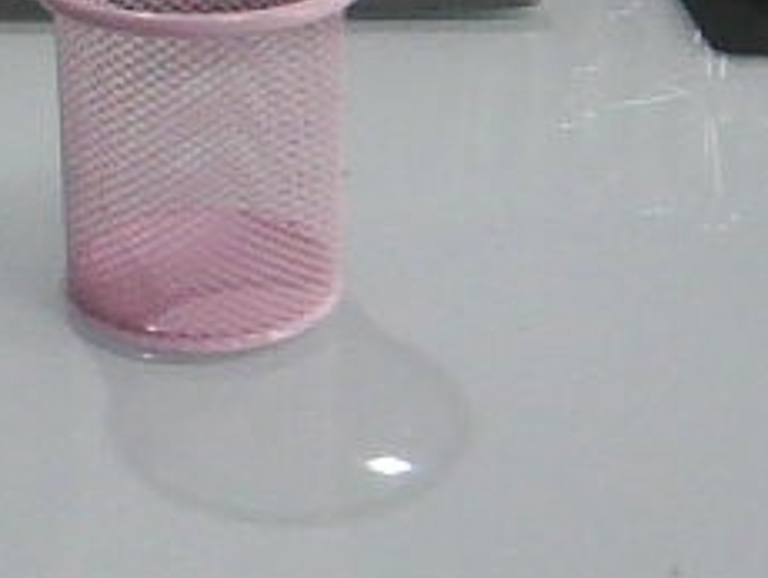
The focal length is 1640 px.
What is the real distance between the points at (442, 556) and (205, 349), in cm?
9.9
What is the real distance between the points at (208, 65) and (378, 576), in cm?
13.2
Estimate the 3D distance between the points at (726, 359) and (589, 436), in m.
0.057
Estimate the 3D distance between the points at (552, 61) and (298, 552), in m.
0.328
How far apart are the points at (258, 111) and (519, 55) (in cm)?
27.2
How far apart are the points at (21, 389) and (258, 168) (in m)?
0.088
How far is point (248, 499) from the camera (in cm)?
39.7
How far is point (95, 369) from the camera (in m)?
0.452
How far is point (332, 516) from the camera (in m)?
0.388
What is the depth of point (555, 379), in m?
0.442
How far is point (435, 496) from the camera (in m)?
0.396
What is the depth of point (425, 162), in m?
0.575
